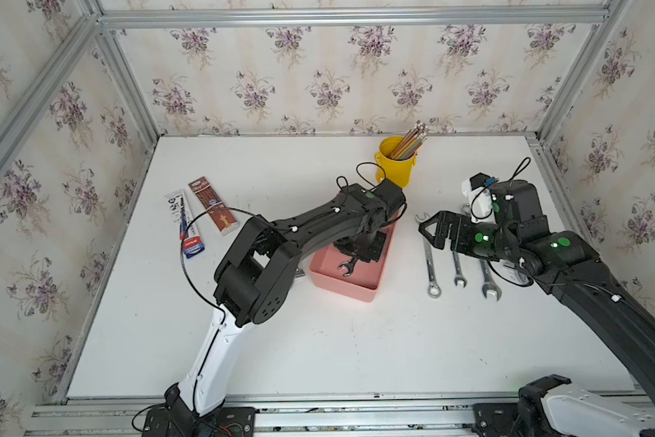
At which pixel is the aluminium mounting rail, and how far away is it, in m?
(53, 431), 0.759 m
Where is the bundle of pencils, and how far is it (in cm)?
(414, 135), 101.0 cm
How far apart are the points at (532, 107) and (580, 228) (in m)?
0.367
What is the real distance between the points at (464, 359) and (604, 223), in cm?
52.0
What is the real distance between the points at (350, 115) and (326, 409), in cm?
76.2
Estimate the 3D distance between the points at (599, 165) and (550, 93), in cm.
24.7
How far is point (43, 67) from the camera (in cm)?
80.1
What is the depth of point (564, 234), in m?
0.575
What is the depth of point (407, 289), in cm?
92.2
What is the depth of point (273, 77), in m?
1.122
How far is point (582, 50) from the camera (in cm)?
104.9
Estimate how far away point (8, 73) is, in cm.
72.2
